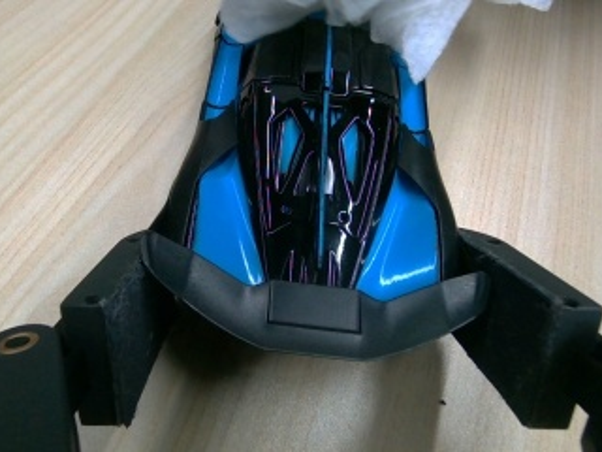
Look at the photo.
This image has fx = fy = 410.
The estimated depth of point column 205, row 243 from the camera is eight centimetres.
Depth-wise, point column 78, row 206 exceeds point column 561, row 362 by five centimetres.
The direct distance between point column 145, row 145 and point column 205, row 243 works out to seven centimetres.
